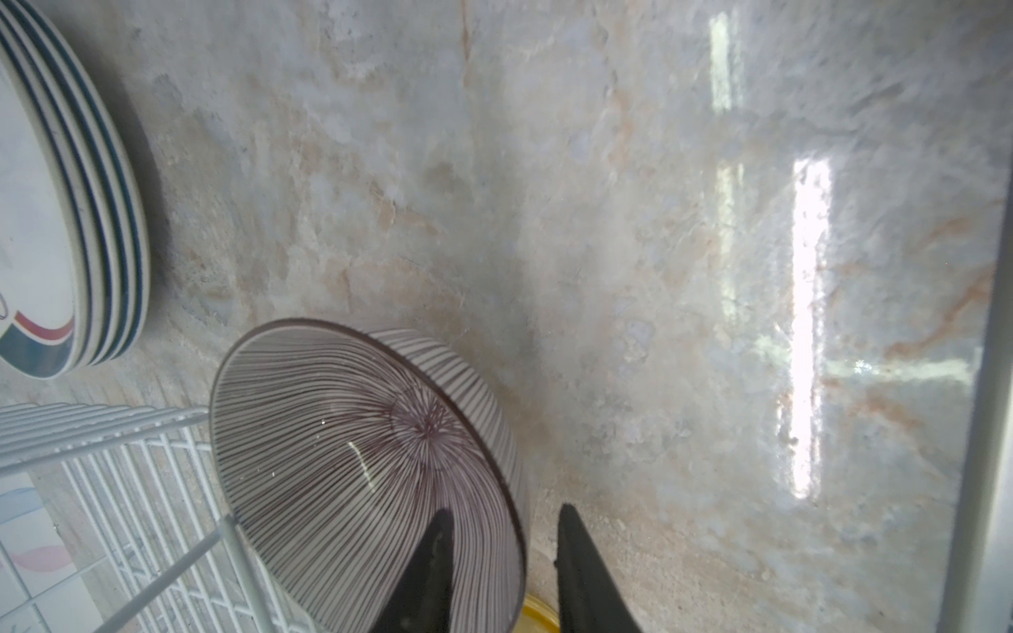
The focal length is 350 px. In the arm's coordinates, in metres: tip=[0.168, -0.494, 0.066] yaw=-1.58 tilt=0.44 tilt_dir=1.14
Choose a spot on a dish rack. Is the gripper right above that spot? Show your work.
Dish rack: pixel (132, 456)
Spot straight below the gripper: (546, 425)
Gap right in the picture ≈ -0.327 m
Gap up in the picture ≈ -0.096 m
Picture right, in the arm's axes = (cos(yaw), sin(yaw)) = (cos(-1.58), sin(-1.58)) = (-0.009, -1.000)
Picture up, in the arm's axes = (-sin(yaw), cos(yaw)) = (1.000, -0.009)
Move = gap right * picture right + gap up * picture up = -0.327 * (-0.009, -1.000) + (-0.096) * (1.000, -0.009) = (-0.093, 0.328) m
New position = tip + move = (0.168, -0.494) + (-0.093, 0.328) = (0.075, -0.166) m
Distance to move = sqrt((-0.093)^2 + 0.328^2) = 0.341 m
Lined up (within 0.02 m)? 0.341 >= 0.02, so no
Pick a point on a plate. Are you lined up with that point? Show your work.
Plate: pixel (114, 214)
Spot straight below the gripper: (546, 425)
Gap right in the picture ≈ -0.192 m
Gap up in the picture ≈ 0.075 m
Picture right, in the arm's axes = (cos(yaw), sin(yaw)) = (cos(-1.58), sin(-1.58)) = (-0.009, -1.000)
Picture up, in the arm's axes = (-sin(yaw), cos(yaw)) = (1.000, -0.009)
Move = gap right * picture right + gap up * picture up = -0.192 * (-0.009, -1.000) + 0.075 * (1.000, -0.009) = (0.077, 0.191) m
New position = tip + move = (0.168, -0.494) + (0.077, 0.191) = (0.245, -0.303) m
Distance to move = sqrt(0.077^2 + 0.191^2) = 0.206 m
Lined up (within 0.02 m)? 0.206 >= 0.02, so no
